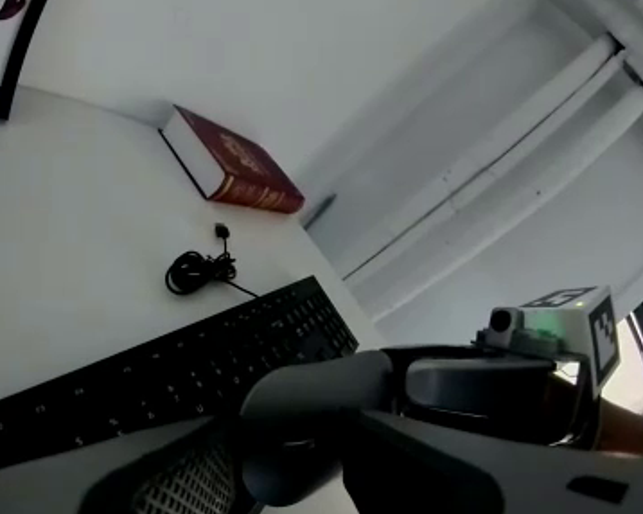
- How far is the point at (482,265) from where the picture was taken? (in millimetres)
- 936 mm
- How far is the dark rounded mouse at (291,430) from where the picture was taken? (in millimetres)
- 93 mm
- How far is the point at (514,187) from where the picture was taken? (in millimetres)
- 762 mm
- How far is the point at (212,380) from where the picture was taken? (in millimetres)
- 159 mm
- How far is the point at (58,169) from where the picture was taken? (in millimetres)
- 172 mm
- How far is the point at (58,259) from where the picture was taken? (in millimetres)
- 133 mm
